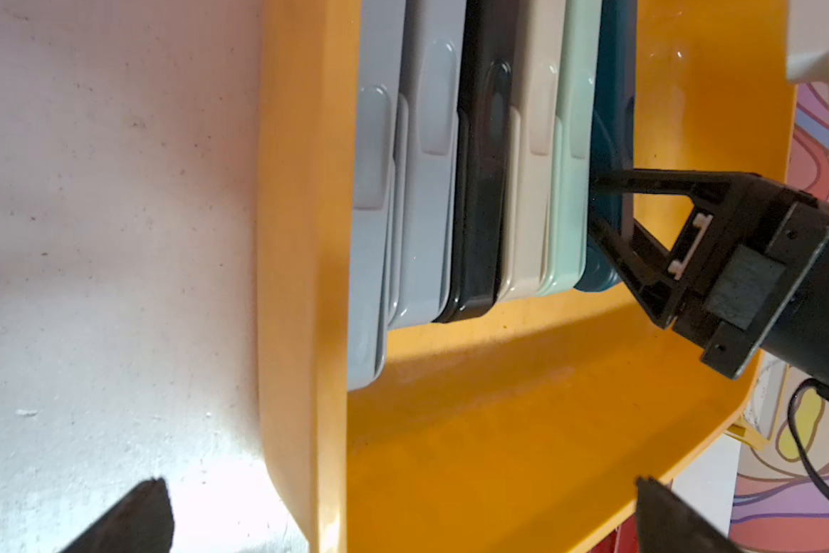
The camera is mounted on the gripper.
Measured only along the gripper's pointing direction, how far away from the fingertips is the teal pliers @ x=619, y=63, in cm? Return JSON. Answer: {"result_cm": 18.2}
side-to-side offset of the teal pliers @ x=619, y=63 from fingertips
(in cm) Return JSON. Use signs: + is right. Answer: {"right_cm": 11.0}
